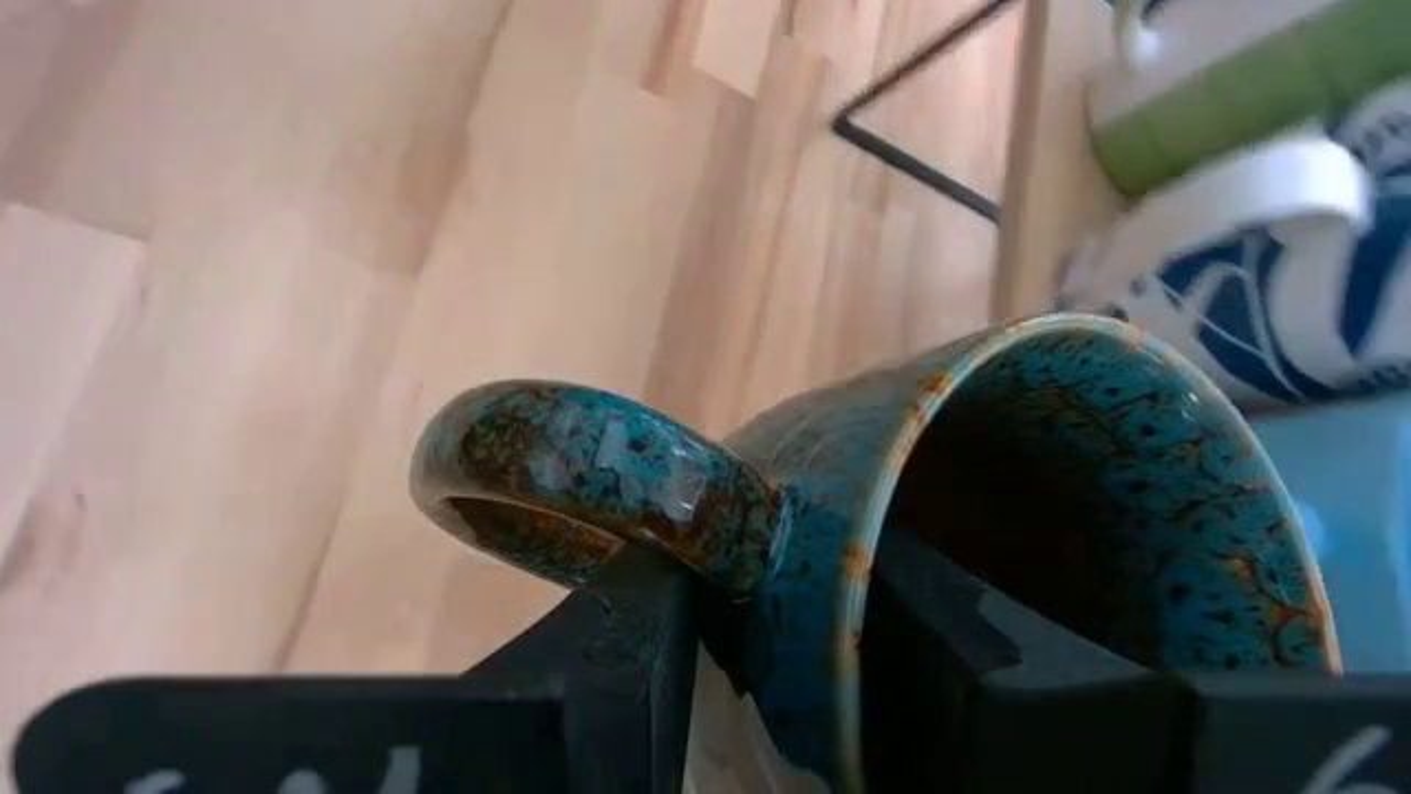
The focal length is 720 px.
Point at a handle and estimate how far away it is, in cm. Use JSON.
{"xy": [561, 473], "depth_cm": 7.7}
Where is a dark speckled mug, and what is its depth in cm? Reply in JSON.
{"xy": [1046, 444], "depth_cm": 13.1}
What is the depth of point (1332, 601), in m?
0.162
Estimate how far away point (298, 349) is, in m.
0.280
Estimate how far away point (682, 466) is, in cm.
8.0
